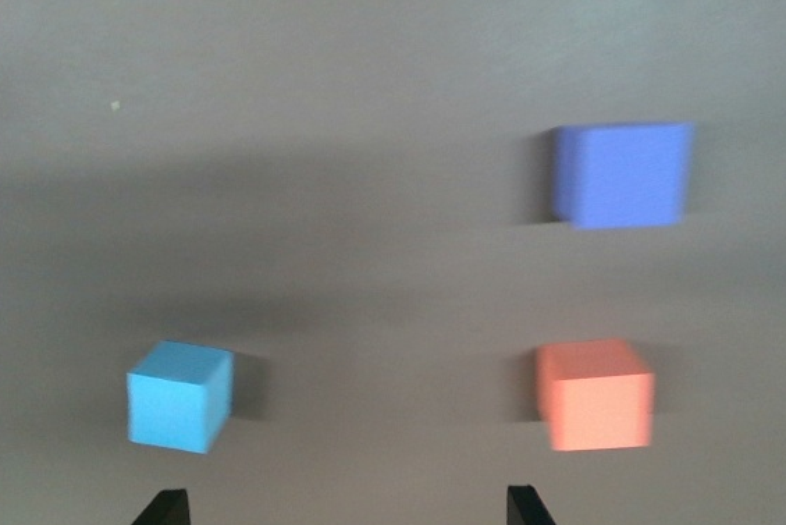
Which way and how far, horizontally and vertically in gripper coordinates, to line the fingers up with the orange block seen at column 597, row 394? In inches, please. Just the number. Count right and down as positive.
(6.4, 1.2)
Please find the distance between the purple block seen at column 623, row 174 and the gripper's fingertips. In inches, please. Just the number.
10.3
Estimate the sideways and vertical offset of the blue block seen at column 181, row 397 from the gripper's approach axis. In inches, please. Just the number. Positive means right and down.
(-5.4, 1.6)
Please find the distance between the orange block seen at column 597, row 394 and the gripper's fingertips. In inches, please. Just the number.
10.6
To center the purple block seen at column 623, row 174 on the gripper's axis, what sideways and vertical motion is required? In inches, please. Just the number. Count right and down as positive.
(6.2, -4.6)
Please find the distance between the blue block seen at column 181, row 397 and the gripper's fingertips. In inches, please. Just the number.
10.8
